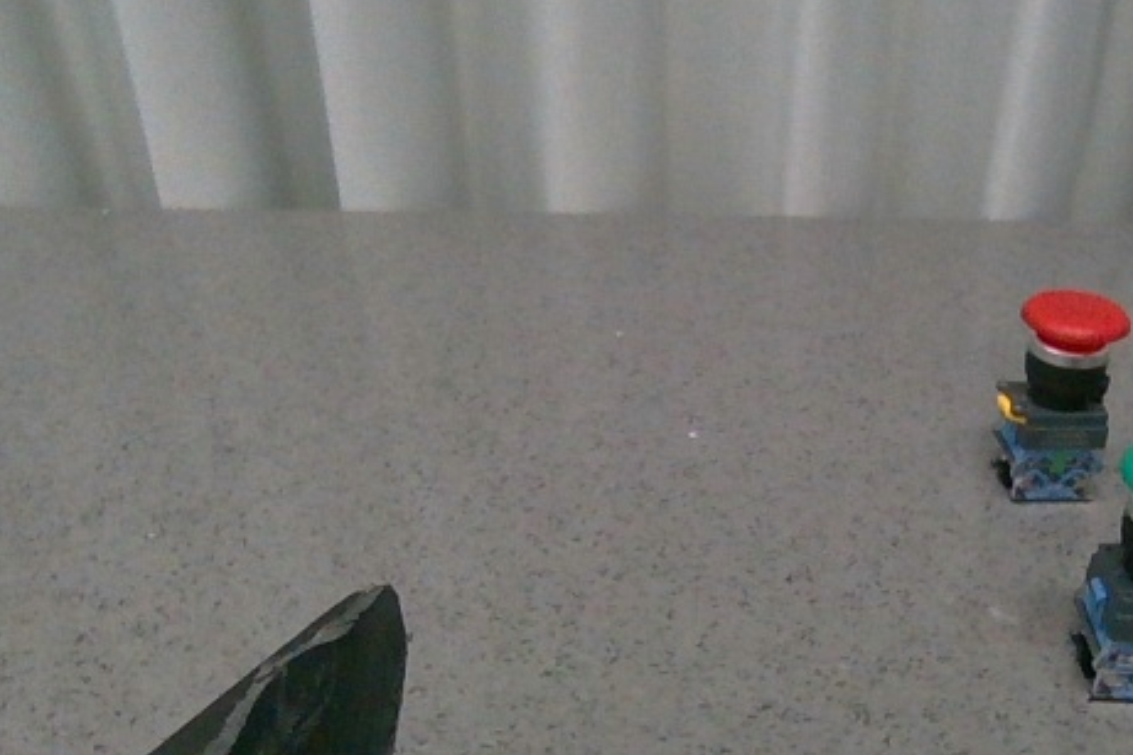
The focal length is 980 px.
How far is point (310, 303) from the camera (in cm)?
53.7
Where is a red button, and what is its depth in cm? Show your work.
Location: (1072, 320)
Edge pixels: (1026, 322), (1129, 322)
Apparent size = 1129 - 1026 = 103 px
True size ≈ 3.6 cm
Depth = focal length × true size / apparent size = 980 × 3.6 / 103 = 34.3 cm
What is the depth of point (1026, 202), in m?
0.67
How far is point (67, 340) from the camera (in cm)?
49.4
